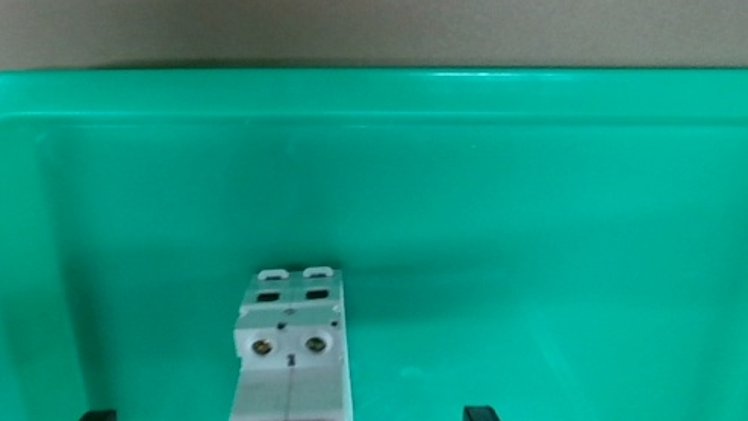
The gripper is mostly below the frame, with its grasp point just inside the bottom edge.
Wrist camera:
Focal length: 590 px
(1) State the lateral offset of the breaker with respect to the gripper tips.
Solution: 2mm to the left
(2) Estimate how far from the lens the breaker is.
Solution: ~192mm
